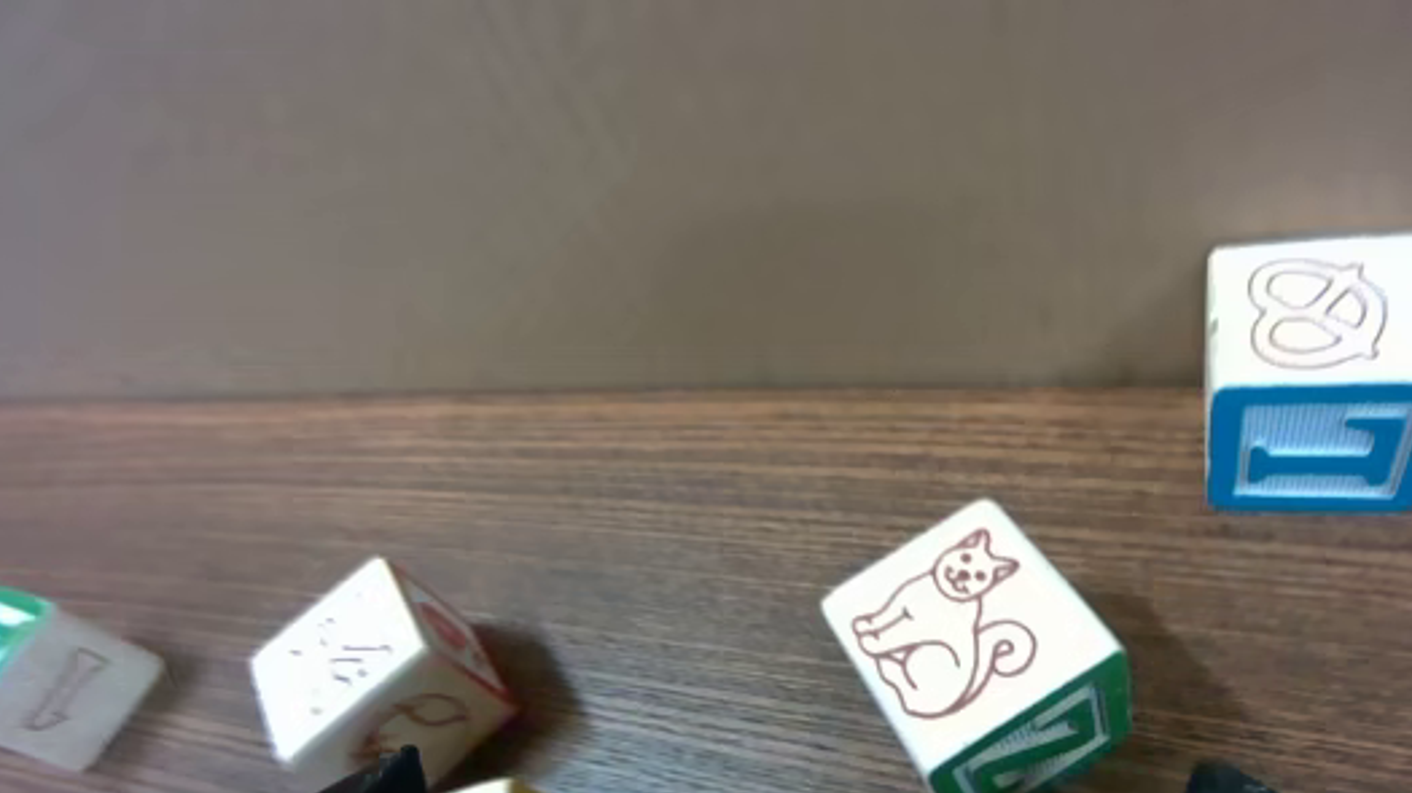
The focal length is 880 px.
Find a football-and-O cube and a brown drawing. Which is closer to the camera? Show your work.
Football-and-O cube: pixel (375, 681), depth ≈ 14.7 cm
Brown drawing: pixel (937, 654), depth ≈ 11.5 cm
Compare the depths: 11.5 < 14.7
Closer to the camera: brown drawing
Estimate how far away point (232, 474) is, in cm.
25.8
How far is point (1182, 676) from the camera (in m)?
0.133
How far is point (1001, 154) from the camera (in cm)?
14.1
